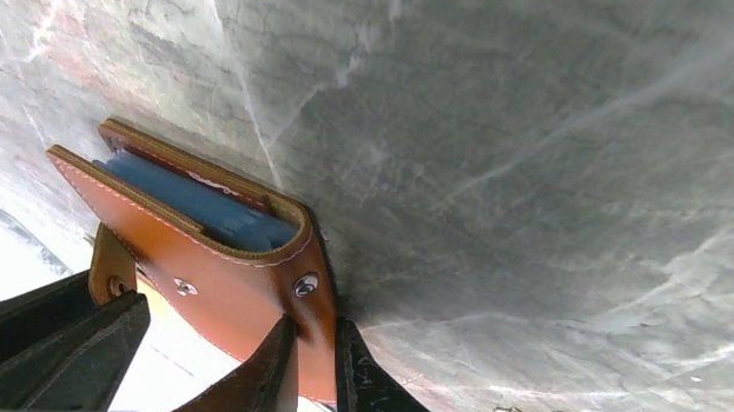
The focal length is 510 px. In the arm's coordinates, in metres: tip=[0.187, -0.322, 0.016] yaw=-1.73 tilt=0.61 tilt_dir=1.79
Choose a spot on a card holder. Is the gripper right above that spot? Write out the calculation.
Card holder: pixel (231, 288)
Going straight down, the gripper lands at: (336, 307)
Offset right in the image ≈ -0.021 m
Offset up in the image ≈ 0.020 m
Image right, in the arm's axes = (cos(yaw), sin(yaw)) = (cos(-1.73), sin(-1.73)) = (-0.159, -0.987)
Image up, in the arm's axes = (-sin(yaw), cos(yaw)) = (0.987, -0.159)
Move = offset right · image right + offset up · image up = -0.021 · (-0.159, -0.987) + 0.020 · (0.987, -0.159) = (0.023, 0.018) m
New position = tip + move = (0.187, -0.322) + (0.023, 0.018) = (0.210, -0.304) m
Length of the move = √(0.023² + 0.018²) = 0.029 m
Lined up (within 0.02 m)? 0.029 ≥ 0.02, so no
